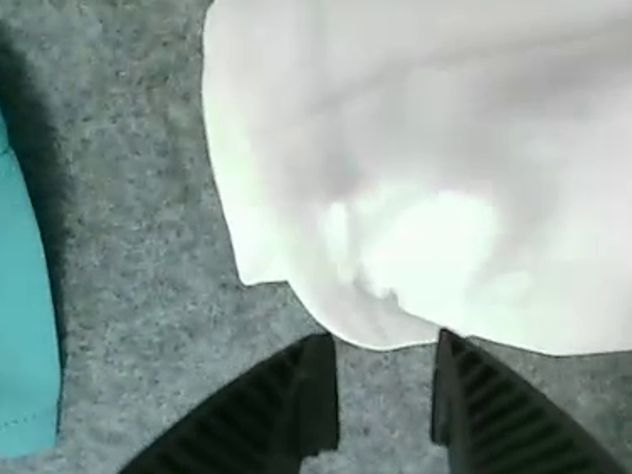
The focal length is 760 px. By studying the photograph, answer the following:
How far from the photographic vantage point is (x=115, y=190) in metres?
0.191

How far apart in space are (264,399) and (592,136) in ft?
0.365

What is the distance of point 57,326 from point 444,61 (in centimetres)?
12.2

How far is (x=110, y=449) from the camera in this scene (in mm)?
226

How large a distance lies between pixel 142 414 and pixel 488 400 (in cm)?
13.5

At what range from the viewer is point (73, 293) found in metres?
0.203

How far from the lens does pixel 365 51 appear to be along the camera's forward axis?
6.83 inches

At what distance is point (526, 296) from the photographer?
0.199 meters

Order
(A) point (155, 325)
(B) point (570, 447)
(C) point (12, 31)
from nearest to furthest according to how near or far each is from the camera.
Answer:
(B) point (570, 447) → (C) point (12, 31) → (A) point (155, 325)

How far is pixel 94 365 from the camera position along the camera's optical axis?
0.699ft

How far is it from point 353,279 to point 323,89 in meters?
0.050

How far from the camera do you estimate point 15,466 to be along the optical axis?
229mm

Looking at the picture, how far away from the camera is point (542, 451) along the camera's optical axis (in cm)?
9.8

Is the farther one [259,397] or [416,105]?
[416,105]

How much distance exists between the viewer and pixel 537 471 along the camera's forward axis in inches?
3.69

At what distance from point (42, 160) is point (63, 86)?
1.9cm

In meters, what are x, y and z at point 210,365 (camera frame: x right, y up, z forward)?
(-0.029, -0.035, 0.212)

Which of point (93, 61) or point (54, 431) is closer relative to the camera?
point (93, 61)

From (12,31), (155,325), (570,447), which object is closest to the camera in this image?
(570,447)

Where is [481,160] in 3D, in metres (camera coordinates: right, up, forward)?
(0.041, 0.019, 0.184)

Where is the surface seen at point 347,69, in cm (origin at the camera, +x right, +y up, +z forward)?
(0.7, 3.9, 17.5)

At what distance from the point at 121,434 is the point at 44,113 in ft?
0.310
